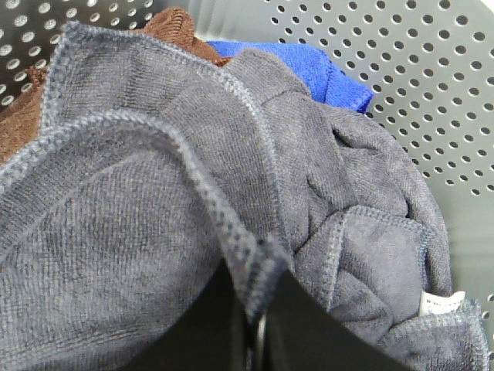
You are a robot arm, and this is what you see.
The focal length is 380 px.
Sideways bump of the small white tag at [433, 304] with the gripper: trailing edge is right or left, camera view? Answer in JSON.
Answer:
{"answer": "left"}
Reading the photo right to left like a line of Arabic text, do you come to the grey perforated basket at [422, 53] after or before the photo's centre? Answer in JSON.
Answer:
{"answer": "before"}
